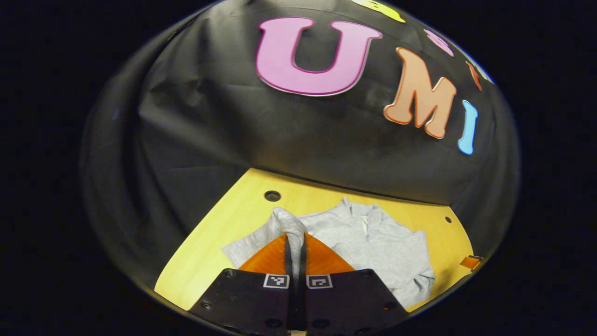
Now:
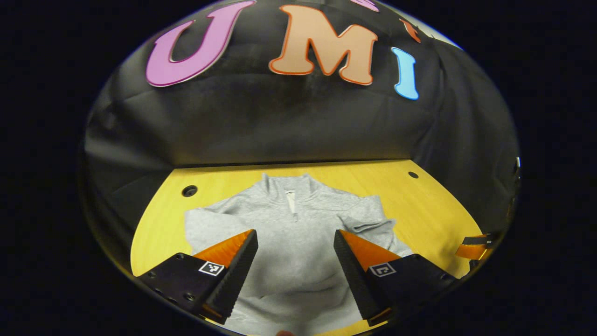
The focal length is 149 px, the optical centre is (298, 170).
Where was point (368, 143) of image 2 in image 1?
[425, 187]
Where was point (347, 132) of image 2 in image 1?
[414, 176]
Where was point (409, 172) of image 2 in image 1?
[446, 217]
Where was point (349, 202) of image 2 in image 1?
[405, 234]
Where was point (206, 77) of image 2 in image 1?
[325, 99]
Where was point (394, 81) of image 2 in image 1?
[459, 136]
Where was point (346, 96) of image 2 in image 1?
[423, 146]
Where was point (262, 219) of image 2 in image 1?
[343, 235]
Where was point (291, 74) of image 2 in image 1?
[396, 122]
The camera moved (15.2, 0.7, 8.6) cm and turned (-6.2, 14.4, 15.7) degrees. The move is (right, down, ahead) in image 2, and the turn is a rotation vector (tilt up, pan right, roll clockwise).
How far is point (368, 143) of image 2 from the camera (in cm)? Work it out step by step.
Match in image 1: (425, 187)
Lens distortion: too large to triangulate
Estimated depth ≈ 49.3 cm
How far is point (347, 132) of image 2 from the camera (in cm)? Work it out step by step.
Match in image 1: (414, 176)
Lens distortion: too large to triangulate
Estimated depth ≈ 45.9 cm
